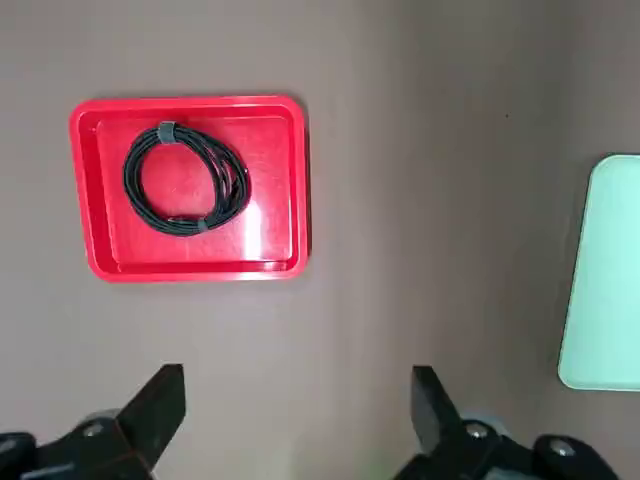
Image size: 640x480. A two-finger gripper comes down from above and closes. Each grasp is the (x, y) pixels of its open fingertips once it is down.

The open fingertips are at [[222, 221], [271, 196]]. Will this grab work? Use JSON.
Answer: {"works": false, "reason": "finger_hits_object"}

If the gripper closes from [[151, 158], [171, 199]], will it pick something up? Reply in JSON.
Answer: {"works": false, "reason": "too_narrow"}

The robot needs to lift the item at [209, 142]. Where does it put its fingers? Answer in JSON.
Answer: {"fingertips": [[194, 169], [246, 144]]}

